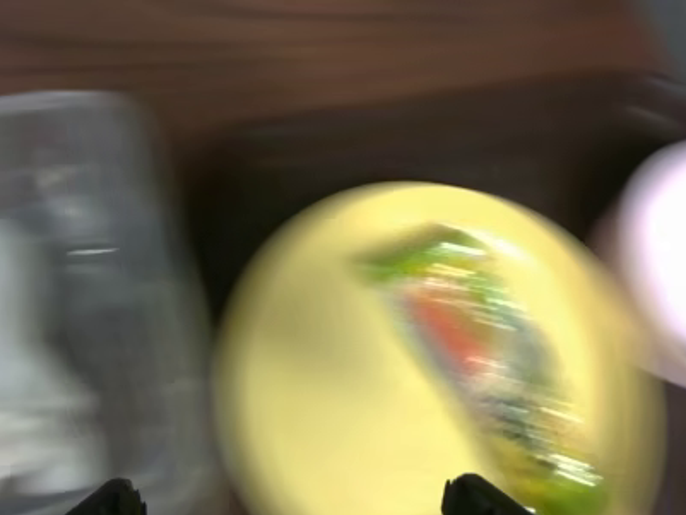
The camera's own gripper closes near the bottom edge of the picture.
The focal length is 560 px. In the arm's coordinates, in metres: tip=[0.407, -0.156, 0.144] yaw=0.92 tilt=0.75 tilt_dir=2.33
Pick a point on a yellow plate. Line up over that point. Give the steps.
Yellow plate: at (346, 437)
Going straight down, the gripper lands at: (232, 484)
Gap right in the picture ≈ 0.048 m
Gap up in the picture ≈ 0.021 m
Picture right, in the arm's axes = (cos(yaw), sin(yaw)) = (cos(0.92), sin(0.92)) = (0.606, 0.796)
Picture up, in the arm's axes = (-sin(yaw), cos(yaw)) = (-0.796, 0.606)
Move = gap right × picture right + gap up × picture up = 0.048 × (0.606, 0.796) + 0.021 × (-0.796, 0.606) = (0.012, 0.051) m
New position = tip + move = (0.407, -0.156) + (0.012, 0.051) = (0.419, -0.105) m
Length of the move = √(0.012² + 0.051²) = 0.052 m
Lined up already (within 0.02 m)? 0.052 ≥ 0.02, so no
